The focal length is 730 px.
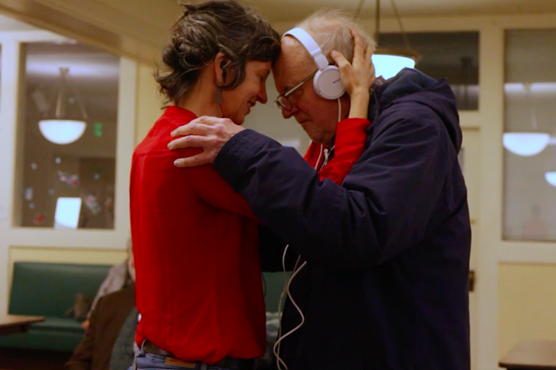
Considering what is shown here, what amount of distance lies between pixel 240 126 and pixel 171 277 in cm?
32

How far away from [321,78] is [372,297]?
49 cm

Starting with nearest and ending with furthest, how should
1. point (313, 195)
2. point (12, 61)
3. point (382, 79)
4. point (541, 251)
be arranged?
point (313, 195), point (382, 79), point (541, 251), point (12, 61)

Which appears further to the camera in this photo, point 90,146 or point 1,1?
point 90,146

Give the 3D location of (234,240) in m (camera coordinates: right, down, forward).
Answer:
(-0.09, 0.11, 1.45)

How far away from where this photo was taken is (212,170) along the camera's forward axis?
137 cm

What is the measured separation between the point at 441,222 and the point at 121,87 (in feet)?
17.7

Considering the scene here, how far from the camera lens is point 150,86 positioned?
640cm

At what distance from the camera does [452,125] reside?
1.41 m

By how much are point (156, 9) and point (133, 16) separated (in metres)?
0.38

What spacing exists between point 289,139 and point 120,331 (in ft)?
9.50

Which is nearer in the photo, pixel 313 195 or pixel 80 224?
pixel 313 195

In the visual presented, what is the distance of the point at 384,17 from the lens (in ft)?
19.8

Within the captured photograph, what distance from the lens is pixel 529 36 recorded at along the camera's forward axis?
230 inches

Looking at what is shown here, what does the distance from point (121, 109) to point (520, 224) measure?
11.5 feet

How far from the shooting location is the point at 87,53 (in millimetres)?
6703

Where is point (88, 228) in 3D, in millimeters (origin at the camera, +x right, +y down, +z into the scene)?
(-1691, 391, 6504)

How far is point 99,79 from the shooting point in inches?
261

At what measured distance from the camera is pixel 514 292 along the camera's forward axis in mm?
5684

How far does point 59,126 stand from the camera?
609 centimetres

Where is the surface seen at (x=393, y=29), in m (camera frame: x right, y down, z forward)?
(0.96, -1.28, 6.02)

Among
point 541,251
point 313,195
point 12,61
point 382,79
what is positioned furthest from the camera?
point 12,61

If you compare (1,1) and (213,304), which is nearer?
(213,304)
